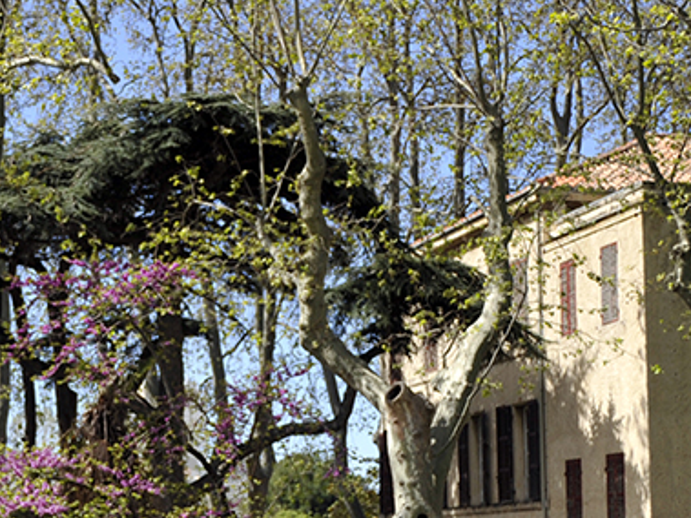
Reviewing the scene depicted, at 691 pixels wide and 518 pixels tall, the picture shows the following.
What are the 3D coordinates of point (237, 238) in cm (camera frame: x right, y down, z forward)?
(-167, -32, 2335)

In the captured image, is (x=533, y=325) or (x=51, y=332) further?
(x=533, y=325)

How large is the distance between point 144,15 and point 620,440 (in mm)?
12307

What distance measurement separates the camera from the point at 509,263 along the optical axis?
859 inches

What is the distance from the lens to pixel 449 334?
29.4 metres

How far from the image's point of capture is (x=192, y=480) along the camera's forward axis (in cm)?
2385

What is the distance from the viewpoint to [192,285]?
73.0 feet

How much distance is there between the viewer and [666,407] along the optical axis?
26968mm

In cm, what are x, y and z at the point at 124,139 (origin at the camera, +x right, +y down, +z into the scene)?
(-379, -205, 2586)

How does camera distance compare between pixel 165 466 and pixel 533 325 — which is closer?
pixel 165 466

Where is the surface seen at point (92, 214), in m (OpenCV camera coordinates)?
(-4.32, -0.77, 25.55)

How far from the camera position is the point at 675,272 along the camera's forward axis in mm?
22480

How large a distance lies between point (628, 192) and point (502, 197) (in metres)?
5.57

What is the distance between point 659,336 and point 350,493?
7143mm

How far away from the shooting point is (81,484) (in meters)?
20.4

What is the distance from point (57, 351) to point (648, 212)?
1035 centimetres

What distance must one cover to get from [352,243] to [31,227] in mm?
5929

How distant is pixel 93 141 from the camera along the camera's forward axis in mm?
26366

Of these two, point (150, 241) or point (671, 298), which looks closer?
point (150, 241)

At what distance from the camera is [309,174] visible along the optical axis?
21219mm

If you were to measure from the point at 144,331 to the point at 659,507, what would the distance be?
993cm
